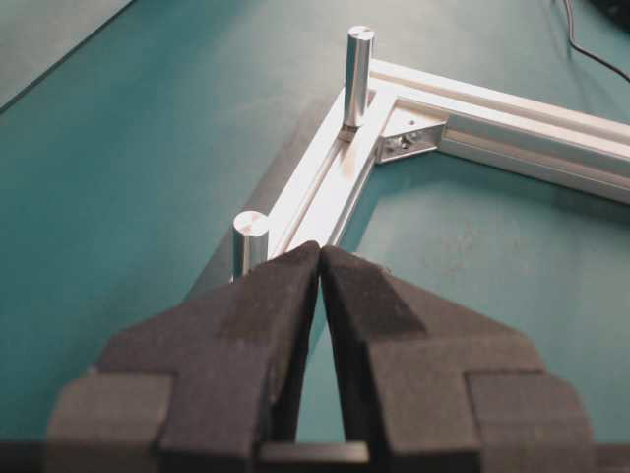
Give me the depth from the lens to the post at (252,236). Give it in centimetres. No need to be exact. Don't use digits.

Twenty centimetres

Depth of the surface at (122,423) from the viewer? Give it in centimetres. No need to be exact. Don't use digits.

Seven centimetres

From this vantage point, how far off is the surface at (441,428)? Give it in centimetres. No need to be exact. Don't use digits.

Seven centimetres

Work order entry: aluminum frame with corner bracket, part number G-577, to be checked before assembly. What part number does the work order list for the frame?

The work order lists part number G-577.

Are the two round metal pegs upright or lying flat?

Both upright

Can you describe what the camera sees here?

A silver metal frame made of slotted bars rests on a green surface, with a bracket at its inside corner and two shiny cylindrical pegs on one side. Dark gripper fingers reach in from the bottom of the view, and a thin dark cable is visible at the upper right.

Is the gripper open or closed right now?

The gripper looks closed, with its fingertips together or nearly so.

